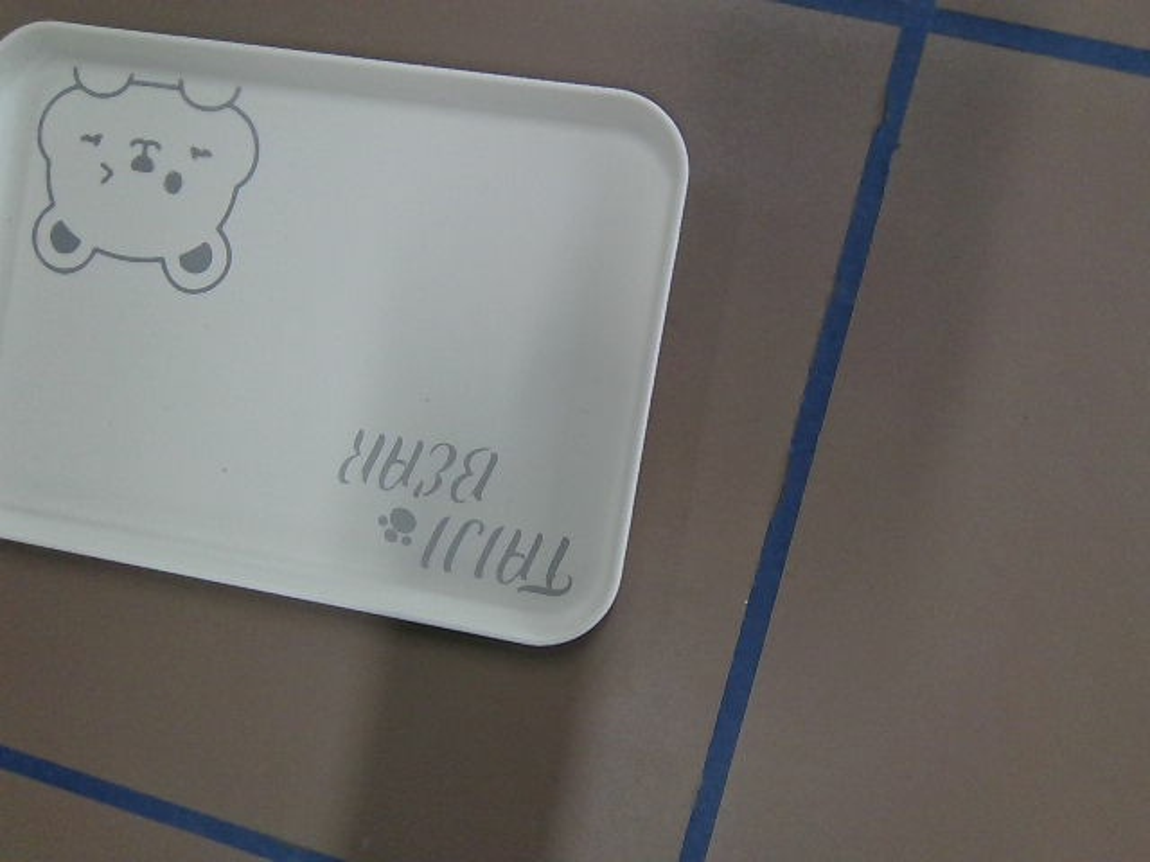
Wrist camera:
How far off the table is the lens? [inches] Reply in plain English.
It's 13.3 inches up.
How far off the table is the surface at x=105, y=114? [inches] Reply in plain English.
It's 0.0 inches up.
